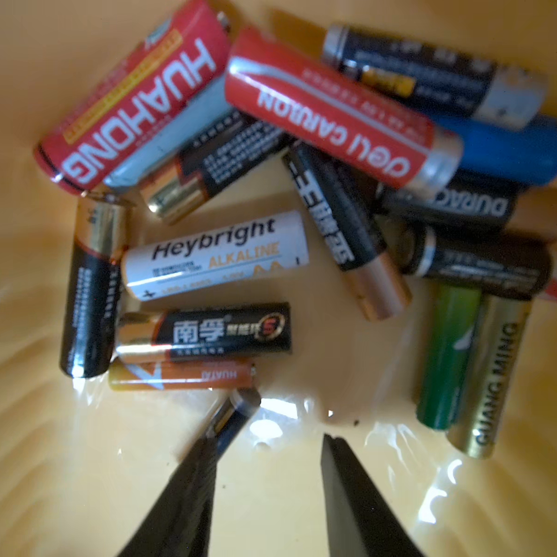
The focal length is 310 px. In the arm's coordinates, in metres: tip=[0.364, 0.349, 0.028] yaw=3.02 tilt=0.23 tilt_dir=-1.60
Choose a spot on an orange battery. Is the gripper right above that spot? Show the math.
Orange battery: at (208, 374)
Where the gripper would land: (267, 426)
Gap right in the picture ≈ -0.018 m
Gap up in the picture ≈ 0.023 m
Picture right, in the arm's axes = (cos(yaw), sin(yaw)) = (cos(3.02), sin(3.02)) = (-0.993, 0.121)
Picture up, in the arm's axes = (-sin(yaw), cos(yaw)) = (-0.121, -0.993)
Move = gap right * picture right + gap up * picture up = -0.018 * (-0.993, 0.121) + 0.023 * (-0.121, -0.993) = (0.015, -0.025) m
Goal = tip + move = (0.364, 0.349) + (0.015, -0.025) = (0.379, 0.324) m
Length of the move = sqrt(0.015^2 + (-0.025)^2) = 0.029 m
Lined up (within 0.02 m)? 0.029 >= 0.02, so no
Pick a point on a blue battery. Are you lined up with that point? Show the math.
Blue battery: at (527, 155)
Where the gripper would land: (267, 426)
Gap right in the picture ≈ 0.057 m
Gap up in the picture ≈ 0.079 m
Picture right, in the arm's axes = (cos(yaw), sin(yaw)) = (cos(3.02), sin(3.02)) = (-0.993, 0.121)
Picture up, in the arm's axes = (-sin(yaw), cos(yaw)) = (-0.121, -0.993)
Move = gap right * picture right + gap up * picture up = 0.057 * (-0.993, 0.121) + 0.079 * (-0.121, -0.993) = (-0.066, -0.072) m
Goal = tip + move = (0.364, 0.349) + (-0.066, -0.072) = (0.298, 0.277) m
Length of the move = sqrt((-0.066)^2 + (-0.072)^2) = 0.098 m
Lined up (within 0.02 m)? 0.098 >= 0.02, so no
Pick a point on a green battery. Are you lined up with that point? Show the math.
Green battery: at (458, 300)
Where the gripper would land: (267, 426)
Gap right in the picture ≈ 0.054 m
Gap up in the picture ≈ 0.045 m
Picture right, in the arm's axes = (cos(yaw), sin(yaw)) = (cos(3.02), sin(3.02)) = (-0.993, 0.121)
Picture up, in the arm's axes = (-sin(yaw), cos(yaw)) = (-0.121, -0.993)
Move = gap right * picture right + gap up * picture up = 0.054 * (-0.993, 0.121) + 0.045 * (-0.121, -0.993) = (-0.059, -0.038) m
Goal = tip + move = (0.364, 0.349) + (-0.059, -0.038) = (0.305, 0.311) m
Length of the move = sqrt((-0.059)^2 + (-0.038)^2) = 0.070 m
Lined up (within 0.02 m)? 0.070 >= 0.02, so no
